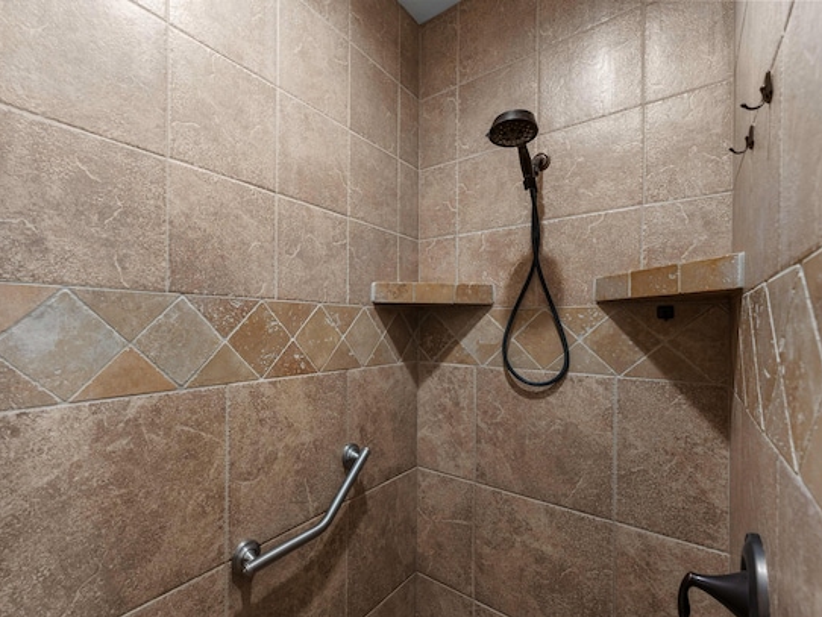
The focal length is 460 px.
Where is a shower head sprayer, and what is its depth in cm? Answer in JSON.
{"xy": [519, 138], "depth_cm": 107.2}
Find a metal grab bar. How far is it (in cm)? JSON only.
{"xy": [252, 548], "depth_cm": 96.0}
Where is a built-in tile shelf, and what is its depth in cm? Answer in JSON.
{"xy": [674, 279], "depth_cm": 87.4}
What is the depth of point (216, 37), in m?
0.908
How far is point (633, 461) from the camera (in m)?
1.097
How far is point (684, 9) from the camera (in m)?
1.036
